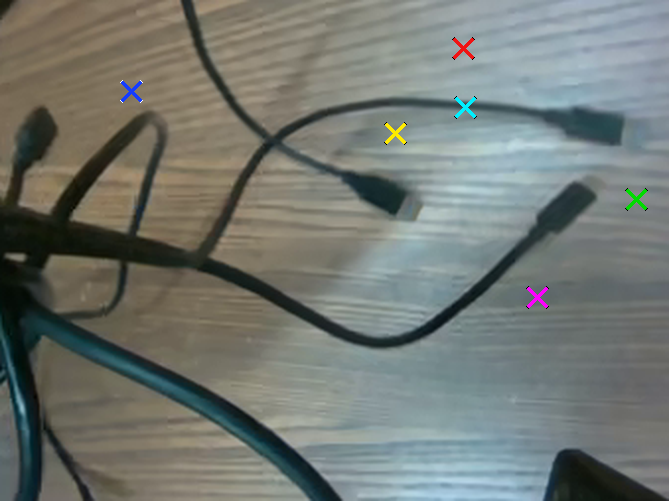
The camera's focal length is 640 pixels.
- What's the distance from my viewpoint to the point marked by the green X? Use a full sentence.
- The point marked by the green X is at a depth of 33.9cm.
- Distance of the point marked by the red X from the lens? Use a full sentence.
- The camera is separated from the point marked by the red X by 35.4cm.
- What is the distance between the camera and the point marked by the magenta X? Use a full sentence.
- The scene depth at the point marked by the magenta X is 35.6cm.
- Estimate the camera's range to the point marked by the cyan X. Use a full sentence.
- The point marked by the cyan X is at a depth of 35.7cm.
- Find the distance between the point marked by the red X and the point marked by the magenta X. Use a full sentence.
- In the real scene, the point marked by the red X and the point marked by the magenta X are separated by 13.9cm, point to point.
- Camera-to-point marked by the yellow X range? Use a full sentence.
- The estimated depth of the point marked by the yellow X from the camera is 36.8cm.
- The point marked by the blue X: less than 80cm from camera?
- yes
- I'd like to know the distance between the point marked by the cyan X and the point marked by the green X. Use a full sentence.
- The 3D distance between the point marked by the cyan X and the point marked by the green X comes to 9.7cm.
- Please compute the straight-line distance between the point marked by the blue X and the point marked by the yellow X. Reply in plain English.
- Straight-line distance, the point marked by the blue X to the point marked by the yellow X: 17.9cm.
